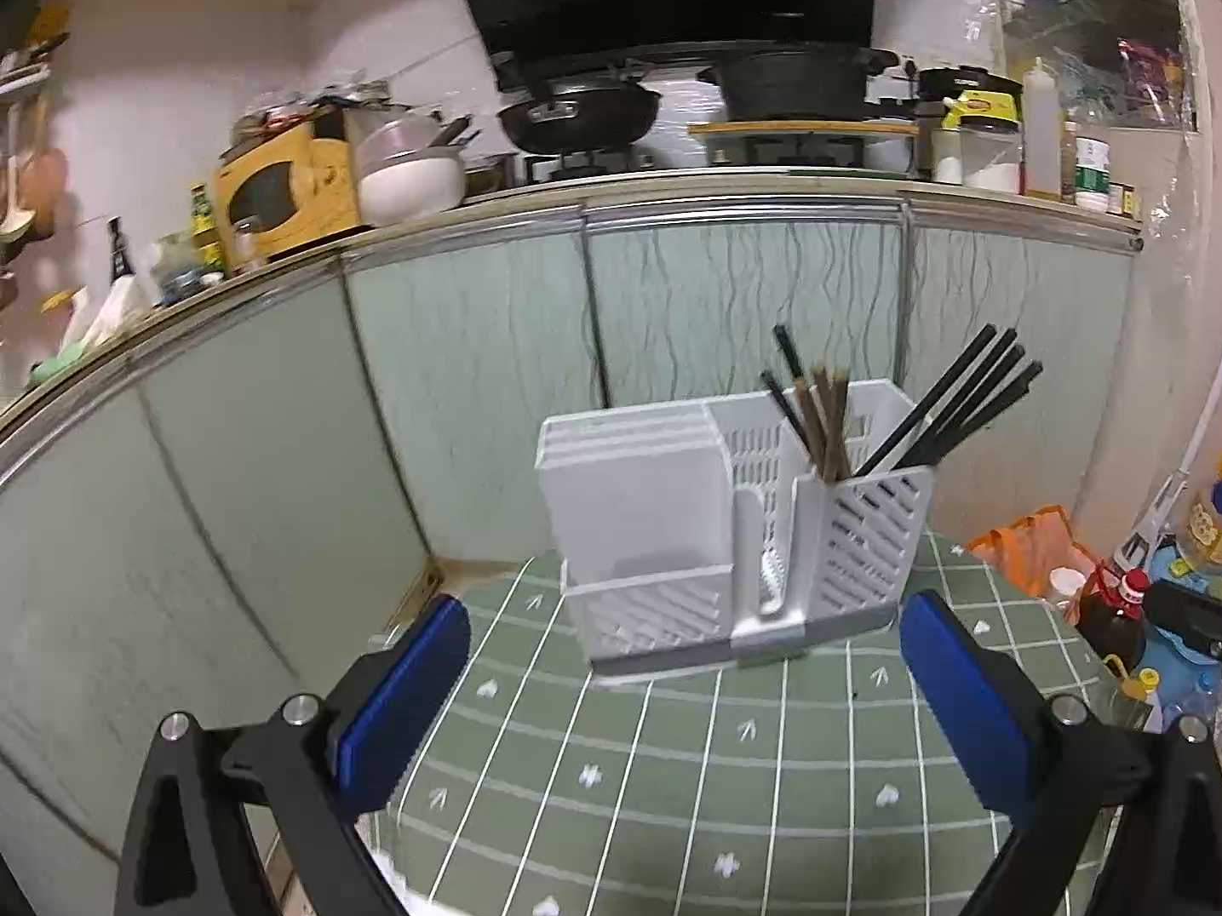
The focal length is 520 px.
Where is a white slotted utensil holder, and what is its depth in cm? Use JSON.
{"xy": [712, 544], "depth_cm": 30.7}
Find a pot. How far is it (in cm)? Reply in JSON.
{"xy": [797, 83], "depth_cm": 70.8}
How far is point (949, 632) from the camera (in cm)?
8.7
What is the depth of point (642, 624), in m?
0.322
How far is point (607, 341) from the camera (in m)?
0.754
